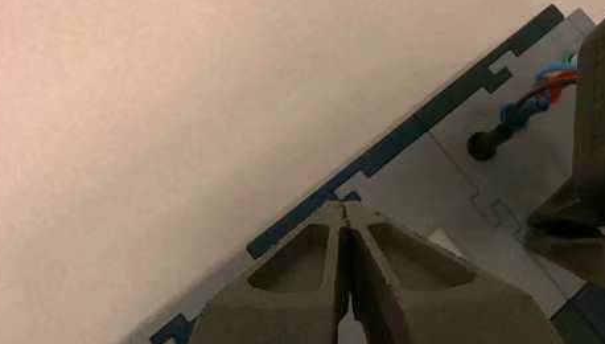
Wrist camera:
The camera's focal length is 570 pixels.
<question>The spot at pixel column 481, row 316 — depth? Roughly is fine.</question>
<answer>about 8 centimetres</answer>
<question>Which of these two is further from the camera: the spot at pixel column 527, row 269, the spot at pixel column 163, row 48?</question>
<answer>the spot at pixel column 163, row 48</answer>
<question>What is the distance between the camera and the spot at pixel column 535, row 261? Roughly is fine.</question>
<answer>about 26 centimetres</answer>
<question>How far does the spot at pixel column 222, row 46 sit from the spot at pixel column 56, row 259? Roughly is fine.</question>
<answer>about 16 centimetres</answer>
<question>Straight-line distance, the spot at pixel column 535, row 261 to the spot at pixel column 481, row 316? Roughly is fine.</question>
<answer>about 20 centimetres</answer>
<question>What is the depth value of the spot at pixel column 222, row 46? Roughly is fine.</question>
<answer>about 35 centimetres</answer>
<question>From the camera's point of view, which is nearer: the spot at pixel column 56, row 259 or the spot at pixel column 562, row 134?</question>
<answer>the spot at pixel column 562, row 134</answer>
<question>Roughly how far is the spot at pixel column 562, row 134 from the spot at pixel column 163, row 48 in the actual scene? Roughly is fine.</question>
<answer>about 23 centimetres</answer>
